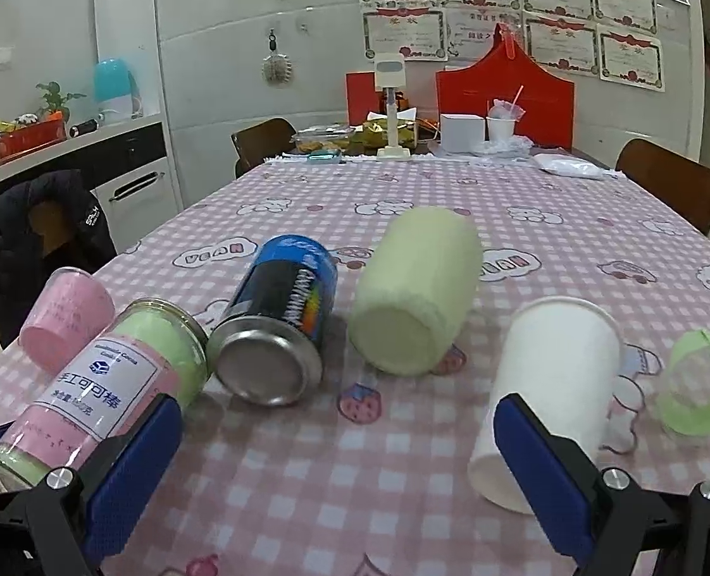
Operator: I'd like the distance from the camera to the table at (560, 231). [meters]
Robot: 0.434 meters
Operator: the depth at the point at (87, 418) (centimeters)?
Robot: 12.5 centimeters
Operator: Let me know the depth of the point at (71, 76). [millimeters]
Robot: 1107 millimeters
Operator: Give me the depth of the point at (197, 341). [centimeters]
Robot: 20.0 centimeters
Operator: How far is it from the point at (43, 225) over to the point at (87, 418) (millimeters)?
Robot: 965 millimeters
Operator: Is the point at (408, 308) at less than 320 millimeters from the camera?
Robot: Yep
